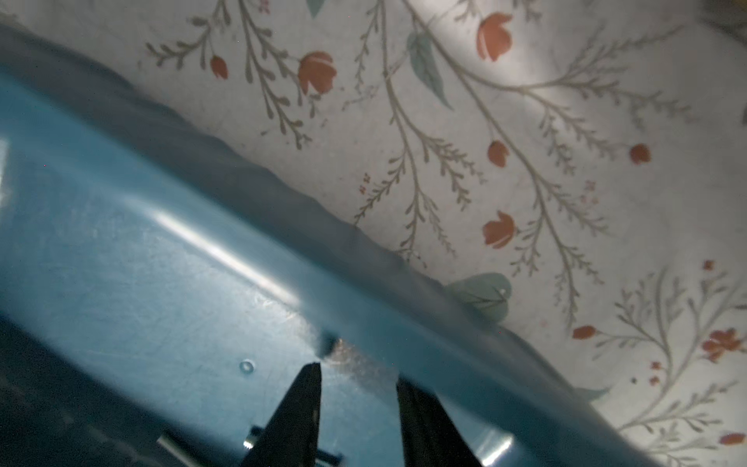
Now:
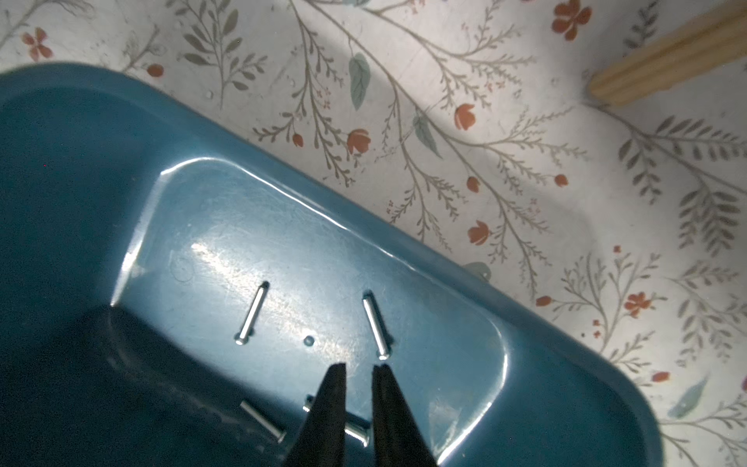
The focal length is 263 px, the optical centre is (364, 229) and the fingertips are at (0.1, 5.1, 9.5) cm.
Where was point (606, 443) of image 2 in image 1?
out of view
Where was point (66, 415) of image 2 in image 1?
out of view
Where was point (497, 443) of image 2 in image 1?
out of view
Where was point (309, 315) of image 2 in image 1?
[246, 336]
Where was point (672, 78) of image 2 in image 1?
out of view
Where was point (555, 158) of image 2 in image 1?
[636, 116]
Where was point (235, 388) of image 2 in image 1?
[151, 419]
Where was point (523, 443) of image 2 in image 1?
out of view
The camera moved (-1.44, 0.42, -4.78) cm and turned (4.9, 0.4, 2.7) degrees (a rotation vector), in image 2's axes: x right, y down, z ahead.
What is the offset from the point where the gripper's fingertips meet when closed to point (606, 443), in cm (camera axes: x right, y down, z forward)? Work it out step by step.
Same point in image 1: out of view, so can't triangulate
Depth by eye ≈ 9.9 cm
Right of the camera ≈ 9.2 cm
Down from the camera ≈ 7.5 cm
From the fingertips = (right, down, depth) - fingertips = (9.2, 7.5, 9.9) - (0.1, 5.1, 9.5) = (9.1, 2.4, 0.4) cm
Between the fingers? no
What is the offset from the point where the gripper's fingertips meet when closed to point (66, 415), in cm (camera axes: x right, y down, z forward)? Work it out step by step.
Same point in image 1: out of view, so can't triangulate
Depth by eye ≈ 12.6 cm
Right of the camera ≈ -14.3 cm
Down from the camera ≈ 8.4 cm
From the fingertips = (right, down, depth) - fingertips = (-14.3, 8.4, 12.6) - (0.1, 5.1, 9.5) = (-14.4, 3.3, 3.1) cm
Between the fingers? no
